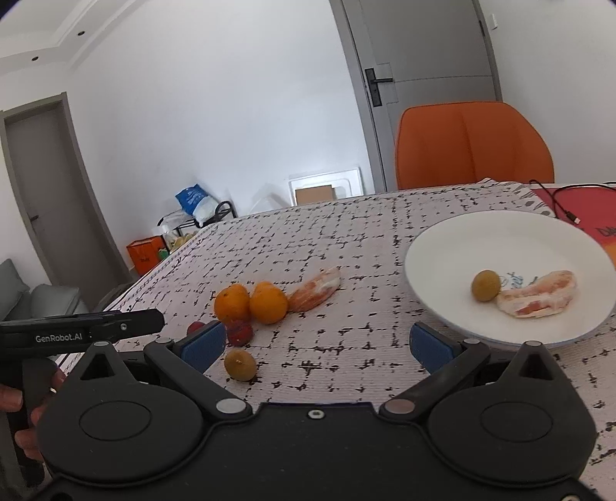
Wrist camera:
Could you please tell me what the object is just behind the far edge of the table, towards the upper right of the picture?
A chair
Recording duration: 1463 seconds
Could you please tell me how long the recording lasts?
1463 seconds
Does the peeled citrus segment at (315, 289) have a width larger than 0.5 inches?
yes
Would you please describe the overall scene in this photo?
A gripper with two dark pads is in front of a table with a speckled cover, where several pieces of fruit are lying. A round plate on the right holds a small round fruit and a pale pink peeled segment. Behind the table are a chair, plain walls and two grey doors.
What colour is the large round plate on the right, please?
The plate is white.
